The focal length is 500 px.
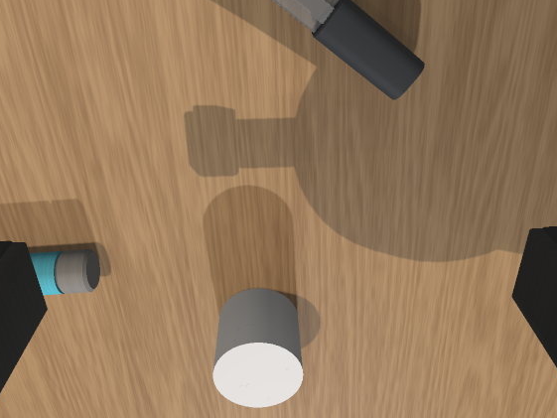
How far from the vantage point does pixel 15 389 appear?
8.38 inches

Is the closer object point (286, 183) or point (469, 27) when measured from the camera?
point (469, 27)

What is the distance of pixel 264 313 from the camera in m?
0.178

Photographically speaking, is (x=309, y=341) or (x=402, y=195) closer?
(x=402, y=195)

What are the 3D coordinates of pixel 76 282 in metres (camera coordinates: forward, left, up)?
(0.169, 0.068, -0.025)

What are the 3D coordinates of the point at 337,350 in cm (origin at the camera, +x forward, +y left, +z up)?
(20.8, -2.4, -5.8)

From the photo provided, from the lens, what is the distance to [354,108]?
15.8 centimetres

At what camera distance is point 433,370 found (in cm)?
21.5

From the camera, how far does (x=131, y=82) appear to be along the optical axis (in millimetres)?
152

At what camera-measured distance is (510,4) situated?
0.474 feet

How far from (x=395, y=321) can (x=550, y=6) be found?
12.2 centimetres

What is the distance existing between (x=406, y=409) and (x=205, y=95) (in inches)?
6.46

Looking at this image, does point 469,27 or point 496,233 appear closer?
point 469,27

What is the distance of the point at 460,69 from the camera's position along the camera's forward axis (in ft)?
0.503

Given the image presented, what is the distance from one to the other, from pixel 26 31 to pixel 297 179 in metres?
0.092

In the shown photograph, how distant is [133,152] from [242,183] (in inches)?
1.45

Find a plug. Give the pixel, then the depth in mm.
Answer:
[348,32], 135 mm

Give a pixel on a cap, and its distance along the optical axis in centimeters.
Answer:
(258, 348), 16.7 centimeters

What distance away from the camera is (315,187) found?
171 mm
